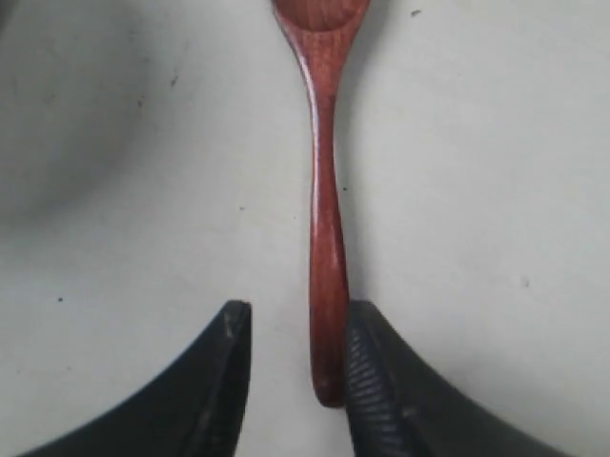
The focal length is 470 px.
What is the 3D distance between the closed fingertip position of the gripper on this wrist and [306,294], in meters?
0.045

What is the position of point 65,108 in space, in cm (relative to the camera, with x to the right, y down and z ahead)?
(-8.2, -3.5, 16.4)

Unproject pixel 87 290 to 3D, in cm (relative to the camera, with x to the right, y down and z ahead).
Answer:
(-7.2, 2.7, 15.7)

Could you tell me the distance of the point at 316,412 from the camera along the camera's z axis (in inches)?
6.32

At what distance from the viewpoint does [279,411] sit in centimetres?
15.9

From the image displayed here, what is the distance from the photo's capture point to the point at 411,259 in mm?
171

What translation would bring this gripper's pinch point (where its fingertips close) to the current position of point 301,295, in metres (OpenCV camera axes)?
(0.000, -0.002, 0.044)

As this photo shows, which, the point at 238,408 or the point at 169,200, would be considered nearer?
the point at 238,408

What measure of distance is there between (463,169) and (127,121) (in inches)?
4.86

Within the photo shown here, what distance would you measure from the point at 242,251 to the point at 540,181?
11.5 cm

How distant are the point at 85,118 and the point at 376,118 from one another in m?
0.104

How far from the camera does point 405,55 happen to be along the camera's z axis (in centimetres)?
18.0

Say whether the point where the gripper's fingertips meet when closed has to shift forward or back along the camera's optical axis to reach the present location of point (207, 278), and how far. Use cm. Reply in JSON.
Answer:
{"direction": "forward", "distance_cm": 4.2}

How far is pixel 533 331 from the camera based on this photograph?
0.172 meters

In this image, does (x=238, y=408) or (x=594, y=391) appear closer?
(x=238, y=408)

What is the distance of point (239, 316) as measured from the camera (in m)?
0.104

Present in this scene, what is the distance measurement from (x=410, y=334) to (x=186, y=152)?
0.102 meters

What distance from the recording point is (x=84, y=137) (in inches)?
6.42

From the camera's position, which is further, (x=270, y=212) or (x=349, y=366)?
(x=270, y=212)

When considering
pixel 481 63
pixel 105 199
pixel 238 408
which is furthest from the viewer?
pixel 481 63

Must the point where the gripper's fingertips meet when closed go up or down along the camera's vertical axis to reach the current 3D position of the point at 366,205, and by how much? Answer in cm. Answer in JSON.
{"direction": "up", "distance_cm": 3.3}

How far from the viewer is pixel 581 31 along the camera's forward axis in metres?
0.190

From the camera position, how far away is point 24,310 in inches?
6.08

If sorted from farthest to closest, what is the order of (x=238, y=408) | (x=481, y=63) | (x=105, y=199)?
(x=481, y=63) → (x=105, y=199) → (x=238, y=408)

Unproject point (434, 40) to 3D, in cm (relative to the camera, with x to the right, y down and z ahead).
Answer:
(5.0, -6.5, 18.2)

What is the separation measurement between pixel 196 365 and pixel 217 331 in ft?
0.043
